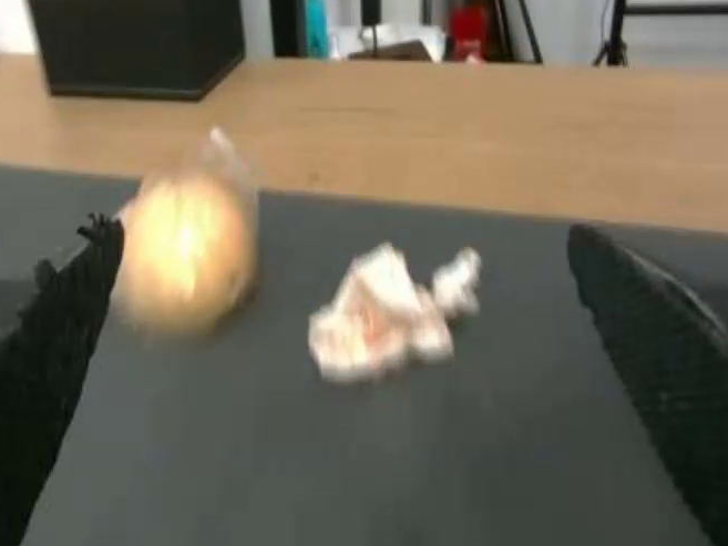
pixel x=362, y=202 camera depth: 38.6 cm
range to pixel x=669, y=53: 249.9 cm
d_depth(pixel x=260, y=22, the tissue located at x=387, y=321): 54.7 cm
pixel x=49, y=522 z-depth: 21.8 cm
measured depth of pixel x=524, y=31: 264.7 cm
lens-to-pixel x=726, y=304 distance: 9.4 cm
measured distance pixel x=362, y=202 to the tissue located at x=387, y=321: 12.9 cm
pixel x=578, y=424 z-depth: 25.2 cm
